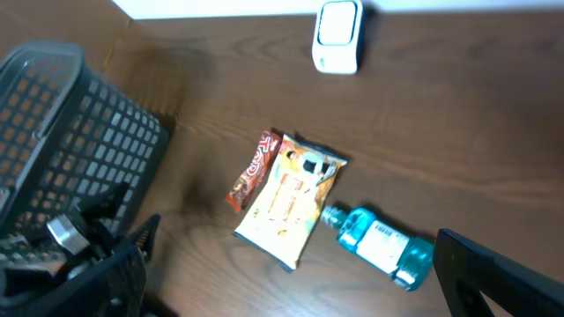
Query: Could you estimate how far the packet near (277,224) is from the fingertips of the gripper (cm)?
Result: Approx. 42.9 cm.
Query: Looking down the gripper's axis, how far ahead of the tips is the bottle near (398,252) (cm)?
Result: Approx. 25.5 cm.
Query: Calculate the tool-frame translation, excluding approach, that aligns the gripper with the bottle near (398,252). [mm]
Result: 175 mm to the right; 232 mm down.
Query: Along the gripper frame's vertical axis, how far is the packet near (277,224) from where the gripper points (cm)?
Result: 25.4 cm down.
